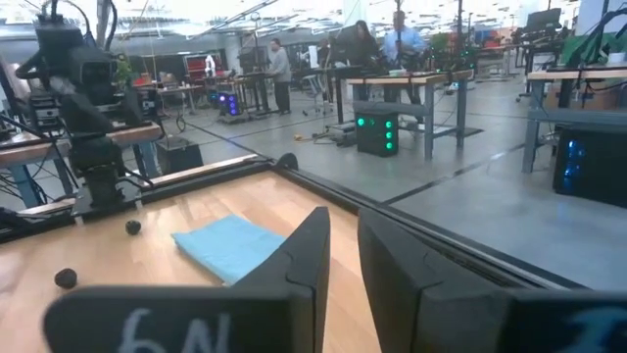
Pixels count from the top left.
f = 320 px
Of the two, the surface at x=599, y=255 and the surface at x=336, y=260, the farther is the surface at x=599, y=255.
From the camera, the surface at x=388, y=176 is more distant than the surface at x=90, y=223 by 242 cm.
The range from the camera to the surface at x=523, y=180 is 261 cm.
